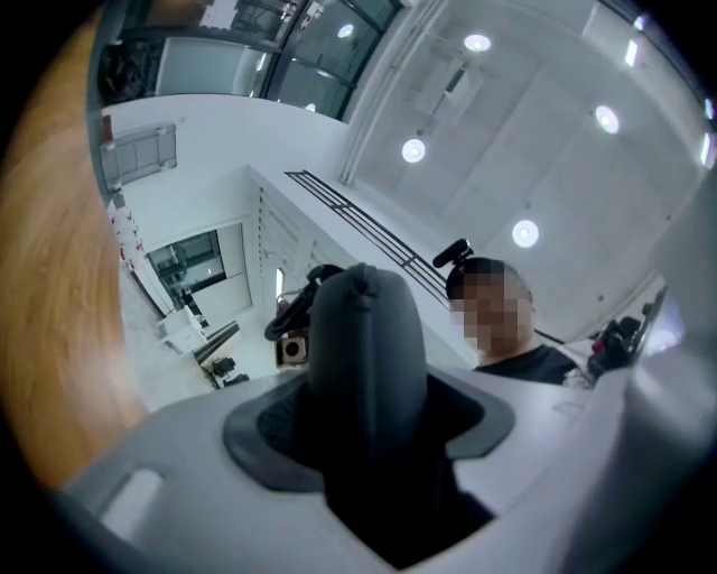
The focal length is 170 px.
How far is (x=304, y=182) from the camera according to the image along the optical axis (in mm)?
2649

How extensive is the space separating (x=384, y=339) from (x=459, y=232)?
146.37 inches

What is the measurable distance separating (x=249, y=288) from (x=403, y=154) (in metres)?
4.988

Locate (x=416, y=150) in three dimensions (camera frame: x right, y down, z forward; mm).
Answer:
(995, -2646, 2796)

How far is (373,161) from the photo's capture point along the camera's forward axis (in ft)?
11.080

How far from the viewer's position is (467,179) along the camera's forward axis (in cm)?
262.1

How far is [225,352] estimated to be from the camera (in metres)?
3.643

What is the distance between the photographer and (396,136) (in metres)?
2.851

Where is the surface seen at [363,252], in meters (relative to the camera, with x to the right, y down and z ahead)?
(-0.030, -0.323, 1.789)

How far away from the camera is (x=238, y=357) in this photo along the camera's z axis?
371.4 cm

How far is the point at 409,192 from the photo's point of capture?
3.314 m

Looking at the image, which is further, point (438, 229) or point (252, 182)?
point (438, 229)

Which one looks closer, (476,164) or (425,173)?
(476,164)

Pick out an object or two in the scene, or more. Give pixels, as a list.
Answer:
- case (364, 349)

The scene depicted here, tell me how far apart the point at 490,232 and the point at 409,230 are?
1627 mm

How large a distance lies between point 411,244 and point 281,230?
7.445 feet

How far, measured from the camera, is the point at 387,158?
10.482 ft

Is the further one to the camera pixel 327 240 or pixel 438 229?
pixel 438 229
